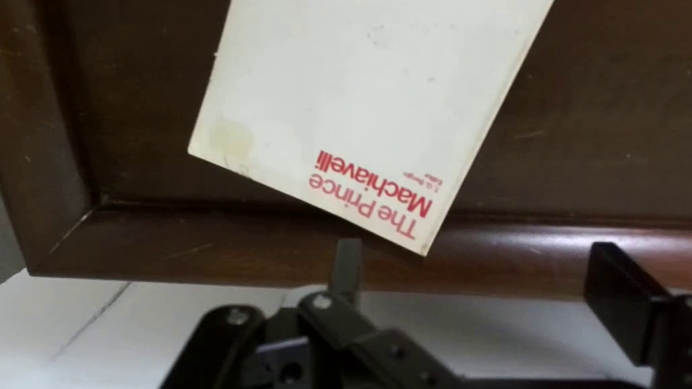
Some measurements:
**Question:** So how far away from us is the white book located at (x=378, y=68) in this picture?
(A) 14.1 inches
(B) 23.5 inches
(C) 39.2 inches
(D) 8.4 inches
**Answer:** (D)

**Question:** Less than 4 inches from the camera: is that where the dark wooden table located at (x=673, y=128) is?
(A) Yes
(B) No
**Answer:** (B)

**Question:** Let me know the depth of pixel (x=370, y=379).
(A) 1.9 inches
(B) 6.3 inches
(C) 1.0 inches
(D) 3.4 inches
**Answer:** (D)

